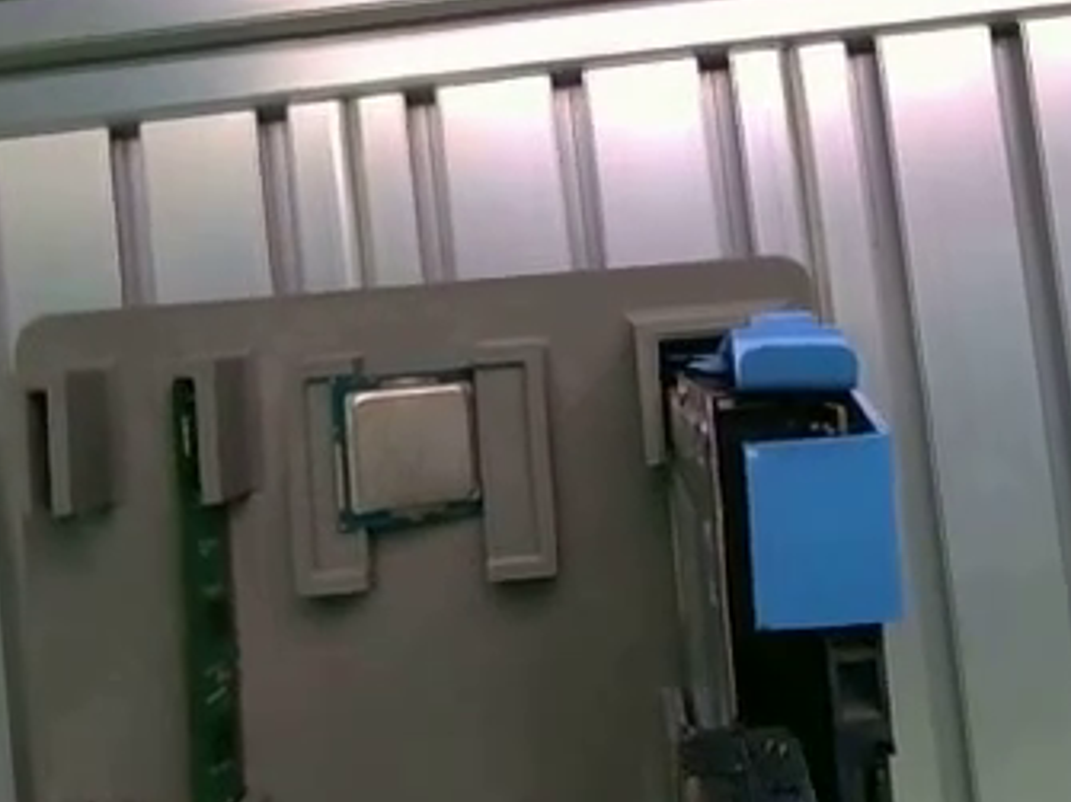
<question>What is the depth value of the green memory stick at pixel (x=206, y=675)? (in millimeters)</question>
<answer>300 mm</answer>
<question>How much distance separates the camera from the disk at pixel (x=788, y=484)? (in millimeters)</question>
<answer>174 mm</answer>
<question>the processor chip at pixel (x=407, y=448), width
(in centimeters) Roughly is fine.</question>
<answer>3 cm</answer>
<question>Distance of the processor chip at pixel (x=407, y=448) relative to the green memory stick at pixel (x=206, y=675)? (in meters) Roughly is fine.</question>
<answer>0.07 m</answer>
